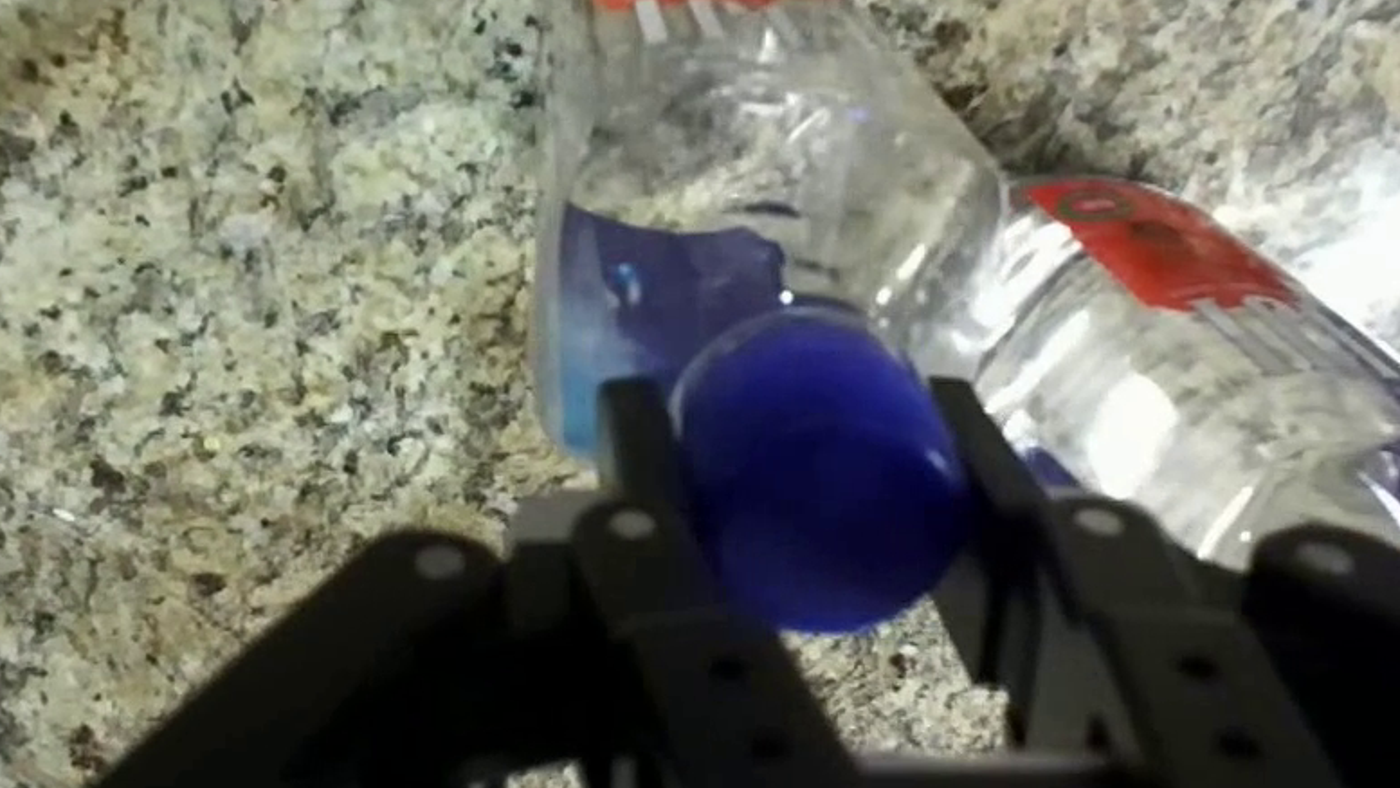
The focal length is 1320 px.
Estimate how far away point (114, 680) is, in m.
0.32
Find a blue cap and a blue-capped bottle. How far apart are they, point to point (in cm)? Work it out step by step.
Blue cap: pixel (817, 446), depth: about 14.0 cm
Blue-capped bottle: pixel (745, 73), depth: about 20.3 cm
Gap in the image plane: about 5.2 cm
Depth gap = 20.3 - 14.0 = 6.3 cm
Distance = sqrt(gap in the image plane^2 + depth gap^2) = sqrt(5.2^2 + 6.3^2) = 8.2 cm
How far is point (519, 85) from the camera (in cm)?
30.0
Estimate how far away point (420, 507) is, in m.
0.35
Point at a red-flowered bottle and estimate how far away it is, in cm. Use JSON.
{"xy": [1193, 397], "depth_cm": 22.8}
